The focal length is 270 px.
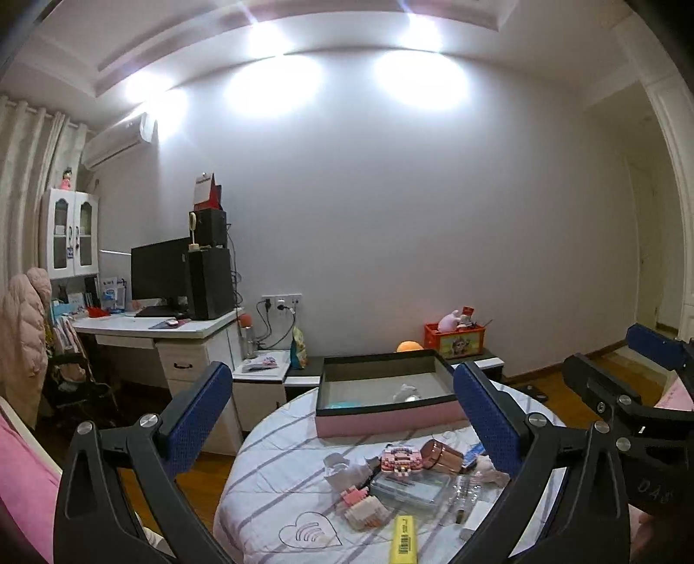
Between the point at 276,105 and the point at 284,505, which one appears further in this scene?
the point at 276,105

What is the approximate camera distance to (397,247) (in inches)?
59.34

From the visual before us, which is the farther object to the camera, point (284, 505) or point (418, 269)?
point (418, 269)

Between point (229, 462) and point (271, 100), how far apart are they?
2173 mm

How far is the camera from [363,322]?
5.103ft

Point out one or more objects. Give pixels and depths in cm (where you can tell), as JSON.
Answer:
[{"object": "striped cloth", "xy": [278, 482], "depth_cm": 28.4}, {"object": "yellow highlighter", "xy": [406, 540]}, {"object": "white desk", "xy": [165, 332], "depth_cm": 102.9}, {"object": "pink brick toy", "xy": [401, 461], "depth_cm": 26.5}, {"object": "teal case", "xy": [341, 404]}]

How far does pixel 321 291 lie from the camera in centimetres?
154.1

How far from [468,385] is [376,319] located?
148.0 centimetres

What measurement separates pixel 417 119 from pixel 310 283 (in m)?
1.247

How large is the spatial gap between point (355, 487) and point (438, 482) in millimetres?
99

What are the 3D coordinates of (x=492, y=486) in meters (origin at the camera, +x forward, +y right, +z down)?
(0.227, 0.197, 0.260)

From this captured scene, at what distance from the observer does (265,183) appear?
148.1 cm

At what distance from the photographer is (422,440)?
361mm

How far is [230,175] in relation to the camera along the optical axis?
4.853 feet

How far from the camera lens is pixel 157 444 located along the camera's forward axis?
5.4 cm

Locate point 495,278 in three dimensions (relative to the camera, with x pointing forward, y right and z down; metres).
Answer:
(1.517, 0.996, -0.043)

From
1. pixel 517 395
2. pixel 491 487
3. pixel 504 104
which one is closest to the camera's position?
pixel 491 487

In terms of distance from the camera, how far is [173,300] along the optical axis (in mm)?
1458
